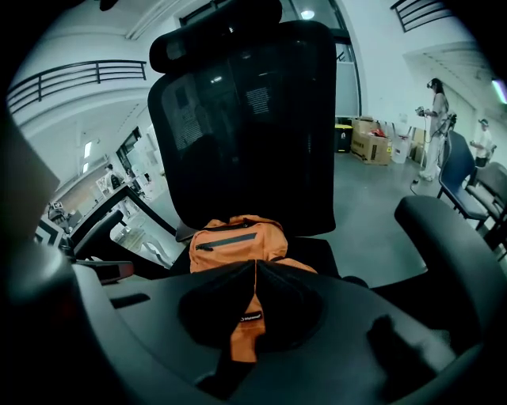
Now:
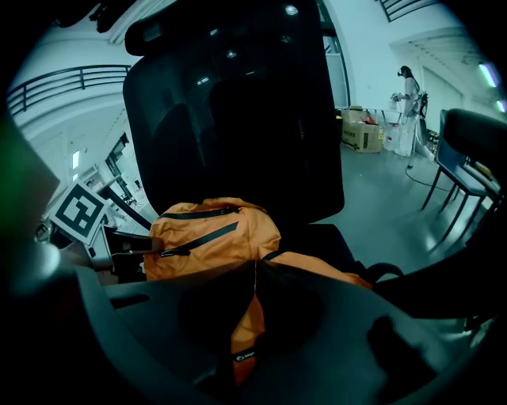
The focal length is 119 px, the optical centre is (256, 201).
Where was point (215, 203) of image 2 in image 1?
[238, 219]
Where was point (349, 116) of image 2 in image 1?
[359, 127]
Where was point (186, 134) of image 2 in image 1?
[218, 158]
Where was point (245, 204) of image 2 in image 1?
[262, 220]
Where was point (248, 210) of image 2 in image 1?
[264, 224]
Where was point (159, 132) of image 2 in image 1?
[191, 152]
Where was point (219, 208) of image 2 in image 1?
[241, 222]
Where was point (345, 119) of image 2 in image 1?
[355, 129]
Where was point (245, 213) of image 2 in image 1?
[262, 226]
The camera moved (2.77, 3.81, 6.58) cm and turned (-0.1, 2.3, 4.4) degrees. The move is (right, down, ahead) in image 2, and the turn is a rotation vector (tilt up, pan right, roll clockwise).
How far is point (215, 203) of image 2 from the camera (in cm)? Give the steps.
Same point in image 1: (238, 219)
Lens distortion: small
Corrected for the turn = (238, 219) rotated by (0.1, -2.3, -4.4) degrees = (235, 220)
Disparity in x = 235 - 215 = 20 px
Pixels from centre = 235 - 256 = -21 px
Depth = (focal length * move right - pixels from centre * move ahead) / disparity = (119 * 2.77 - (-21) * 6.58) / 20 = (329.63 - (-138.18)) / 20 = 467.81 / 20 = 23.4 cm
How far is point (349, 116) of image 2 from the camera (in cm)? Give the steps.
Same point in image 1: (359, 127)
Lens distortion: too large to triangulate
Estimated depth: about 147.3 cm
